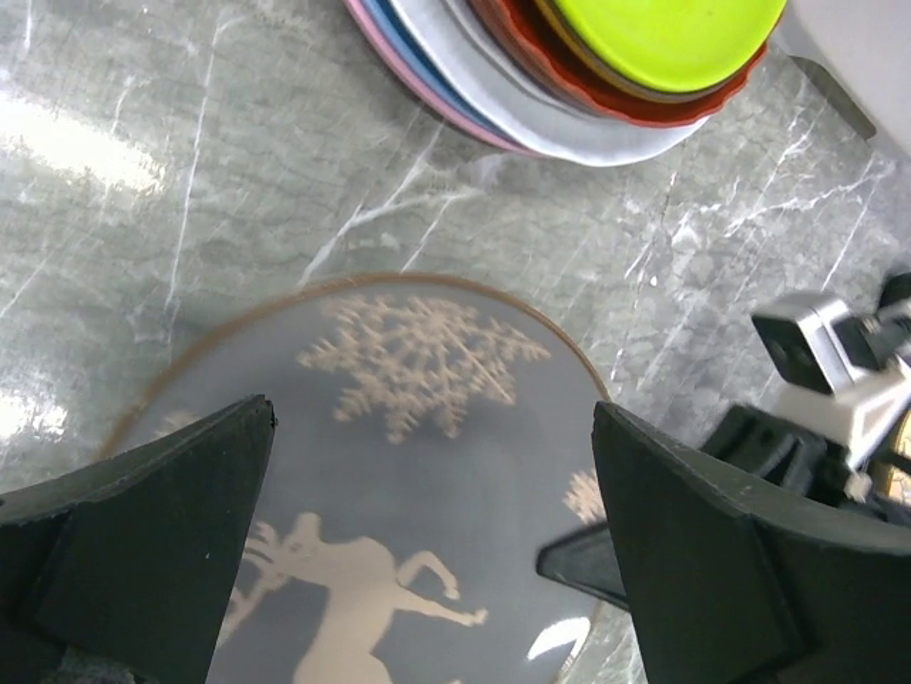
How far am I from the grey patterned plate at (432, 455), measured at the fingertips? Answer in a sentence.
From the fingertips, the distance to the grey patterned plate comes to 2.8 inches.
